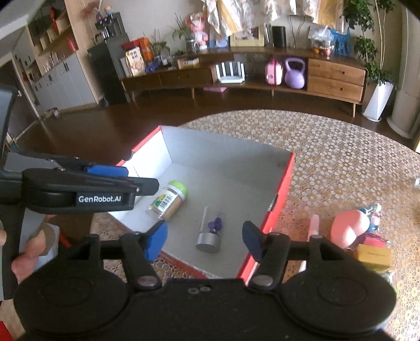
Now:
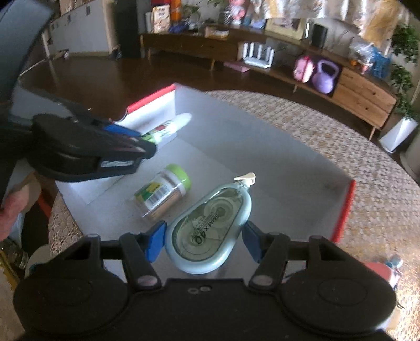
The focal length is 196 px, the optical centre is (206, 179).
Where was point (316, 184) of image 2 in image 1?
[270, 165]
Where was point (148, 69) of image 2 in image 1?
[136, 111]
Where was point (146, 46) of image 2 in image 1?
[129, 90]
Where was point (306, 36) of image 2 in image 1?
[268, 40]
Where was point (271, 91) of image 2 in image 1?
[251, 102]
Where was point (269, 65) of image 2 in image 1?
[243, 79]
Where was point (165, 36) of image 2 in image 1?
[143, 77]
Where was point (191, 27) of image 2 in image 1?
[164, 62]
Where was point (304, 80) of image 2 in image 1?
[277, 82]
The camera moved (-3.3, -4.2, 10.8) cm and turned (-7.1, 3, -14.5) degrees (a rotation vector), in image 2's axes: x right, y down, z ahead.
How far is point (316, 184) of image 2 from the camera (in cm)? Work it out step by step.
In image 1: (270, 165)
Lens distortion: too large to triangulate
Depth by eye ≈ 20.5 cm
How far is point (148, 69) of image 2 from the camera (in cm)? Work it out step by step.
In image 1: (136, 111)
Lens distortion: too large to triangulate
Depth by eye ≈ 169.8 cm
